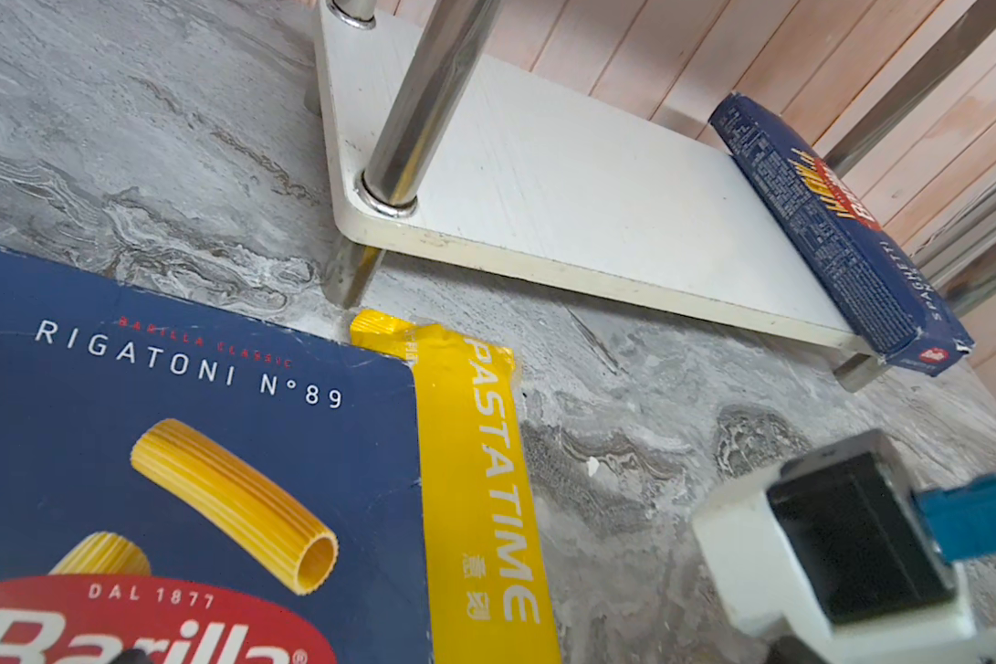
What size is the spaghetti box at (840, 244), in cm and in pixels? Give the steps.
Actual span ≈ 27.0 cm
Edge pixels: (723, 102), (944, 369)
Apparent span = √((944 − 723)² + (369 − 102)²) = 347 px
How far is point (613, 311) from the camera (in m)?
0.433
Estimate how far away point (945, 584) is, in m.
0.125
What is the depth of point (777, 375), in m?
0.487
